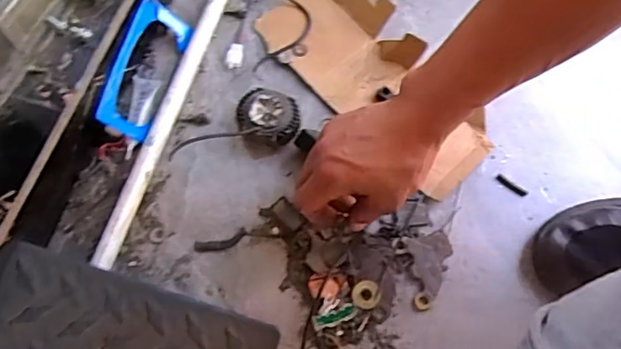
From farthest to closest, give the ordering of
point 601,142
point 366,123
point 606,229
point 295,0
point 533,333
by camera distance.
point 295,0
point 601,142
point 606,229
point 366,123
point 533,333

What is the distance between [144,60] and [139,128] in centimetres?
9.4

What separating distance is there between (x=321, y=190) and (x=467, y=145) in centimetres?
20.9

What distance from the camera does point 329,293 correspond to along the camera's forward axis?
1.742 ft

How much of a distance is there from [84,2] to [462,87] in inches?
15.55

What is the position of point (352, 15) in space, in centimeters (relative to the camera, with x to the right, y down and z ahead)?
(5.1, -19.2, 64.9)

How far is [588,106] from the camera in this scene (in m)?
0.59

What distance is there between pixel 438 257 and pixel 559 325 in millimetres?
299

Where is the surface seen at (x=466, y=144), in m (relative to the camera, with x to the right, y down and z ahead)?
(0.171, -0.033, 0.587)

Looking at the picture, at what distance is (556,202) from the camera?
0.57m

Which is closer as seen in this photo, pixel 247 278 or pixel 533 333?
pixel 533 333

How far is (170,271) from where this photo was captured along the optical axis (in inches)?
21.59

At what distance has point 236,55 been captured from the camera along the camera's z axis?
63.0 centimetres

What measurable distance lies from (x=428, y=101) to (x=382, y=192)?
0.291ft

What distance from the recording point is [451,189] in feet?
1.85

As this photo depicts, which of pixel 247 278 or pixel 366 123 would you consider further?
pixel 247 278

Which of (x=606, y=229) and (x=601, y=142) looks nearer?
(x=606, y=229)

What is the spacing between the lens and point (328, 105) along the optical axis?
0.61 meters

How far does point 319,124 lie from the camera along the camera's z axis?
0.60 m

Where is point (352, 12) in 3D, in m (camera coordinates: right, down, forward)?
(0.050, -0.196, 0.648)

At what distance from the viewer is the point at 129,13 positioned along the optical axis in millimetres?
579

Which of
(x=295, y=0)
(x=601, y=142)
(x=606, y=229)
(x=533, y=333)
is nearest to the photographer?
(x=533, y=333)

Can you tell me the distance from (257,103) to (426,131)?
20.8cm
